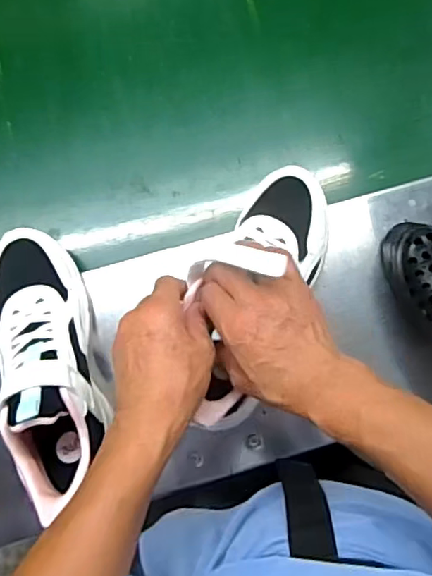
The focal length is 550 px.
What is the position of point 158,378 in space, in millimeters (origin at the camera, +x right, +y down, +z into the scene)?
(-42, 62, 429)

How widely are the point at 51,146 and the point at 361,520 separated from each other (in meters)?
0.501

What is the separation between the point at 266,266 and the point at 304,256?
0.430ft

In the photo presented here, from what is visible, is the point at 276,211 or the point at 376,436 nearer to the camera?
the point at 376,436

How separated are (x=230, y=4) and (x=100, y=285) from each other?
0.389 m

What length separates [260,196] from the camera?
1.862 feet

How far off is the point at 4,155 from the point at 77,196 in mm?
104

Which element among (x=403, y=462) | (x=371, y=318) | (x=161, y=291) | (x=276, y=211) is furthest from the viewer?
(x=371, y=318)

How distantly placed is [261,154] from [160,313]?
0.284 meters

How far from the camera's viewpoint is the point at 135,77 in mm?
653

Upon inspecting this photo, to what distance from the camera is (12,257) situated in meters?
0.552

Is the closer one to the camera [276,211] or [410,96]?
[276,211]

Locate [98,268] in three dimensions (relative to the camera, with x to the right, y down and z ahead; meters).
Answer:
(-0.133, -0.028, 0.636)

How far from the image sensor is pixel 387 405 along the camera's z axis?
41.0cm

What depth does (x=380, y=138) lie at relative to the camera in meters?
0.651

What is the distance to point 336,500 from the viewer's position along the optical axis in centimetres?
46.1

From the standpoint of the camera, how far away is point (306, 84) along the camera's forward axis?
651 mm

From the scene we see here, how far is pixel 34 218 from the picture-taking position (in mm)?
639

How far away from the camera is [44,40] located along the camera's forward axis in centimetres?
65.6

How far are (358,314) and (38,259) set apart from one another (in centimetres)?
34.2

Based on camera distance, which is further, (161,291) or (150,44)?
(150,44)

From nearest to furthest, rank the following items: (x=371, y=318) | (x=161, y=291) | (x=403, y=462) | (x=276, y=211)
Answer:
1. (x=403, y=462)
2. (x=161, y=291)
3. (x=276, y=211)
4. (x=371, y=318)

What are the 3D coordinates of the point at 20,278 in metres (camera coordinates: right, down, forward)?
(-0.192, -0.015, 0.554)
